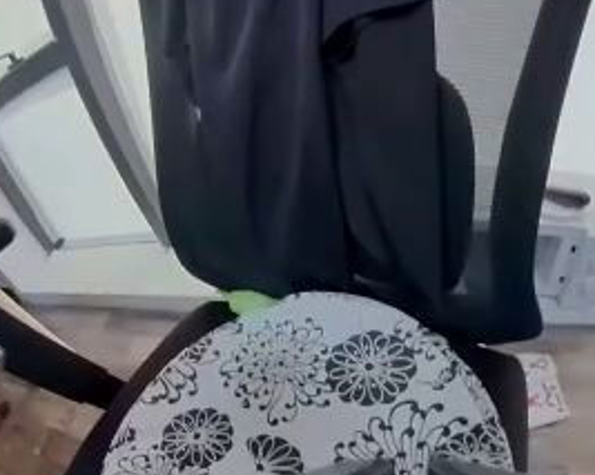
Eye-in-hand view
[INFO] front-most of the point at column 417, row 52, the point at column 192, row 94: The point at column 417, row 52.
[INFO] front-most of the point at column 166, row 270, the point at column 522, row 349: The point at column 522, row 349.
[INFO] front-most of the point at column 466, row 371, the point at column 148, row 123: The point at column 466, row 371.
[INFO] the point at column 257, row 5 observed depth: 27.5 cm.
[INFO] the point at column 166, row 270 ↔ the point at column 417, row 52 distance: 115.8 cm.
